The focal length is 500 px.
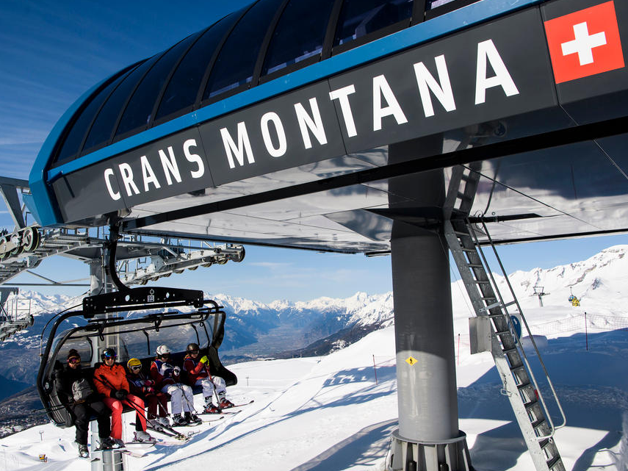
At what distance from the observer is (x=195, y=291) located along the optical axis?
750 cm

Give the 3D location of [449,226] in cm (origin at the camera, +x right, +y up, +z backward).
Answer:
(216, 14, -801)

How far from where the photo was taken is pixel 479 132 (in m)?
4.46

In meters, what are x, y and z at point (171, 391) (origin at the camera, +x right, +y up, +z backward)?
(-2.32, -2.53, -7.97)

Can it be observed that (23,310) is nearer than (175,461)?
No

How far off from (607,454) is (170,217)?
26.5ft

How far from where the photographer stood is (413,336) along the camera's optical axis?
314 inches

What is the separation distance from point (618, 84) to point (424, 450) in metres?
6.08

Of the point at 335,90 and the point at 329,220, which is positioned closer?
the point at 335,90

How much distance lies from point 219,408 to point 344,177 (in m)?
4.75

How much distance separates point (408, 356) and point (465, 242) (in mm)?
2036

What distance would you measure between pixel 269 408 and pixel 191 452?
4015 millimetres

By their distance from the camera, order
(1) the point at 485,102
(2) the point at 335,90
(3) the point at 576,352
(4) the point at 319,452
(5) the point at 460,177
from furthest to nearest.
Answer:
(3) the point at 576,352 > (4) the point at 319,452 > (5) the point at 460,177 > (2) the point at 335,90 > (1) the point at 485,102

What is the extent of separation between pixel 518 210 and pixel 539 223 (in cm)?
187

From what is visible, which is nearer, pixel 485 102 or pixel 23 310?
pixel 485 102

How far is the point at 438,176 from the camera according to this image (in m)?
6.12

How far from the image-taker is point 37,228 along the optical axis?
13957 millimetres

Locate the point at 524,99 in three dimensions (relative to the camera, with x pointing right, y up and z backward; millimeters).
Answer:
(1614, 1047, -3903)

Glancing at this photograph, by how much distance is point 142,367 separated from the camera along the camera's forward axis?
8.60 meters

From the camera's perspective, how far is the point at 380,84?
4547 millimetres

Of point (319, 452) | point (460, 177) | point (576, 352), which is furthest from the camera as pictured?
point (576, 352)

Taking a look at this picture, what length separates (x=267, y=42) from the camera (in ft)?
18.9

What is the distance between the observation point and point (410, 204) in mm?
7288
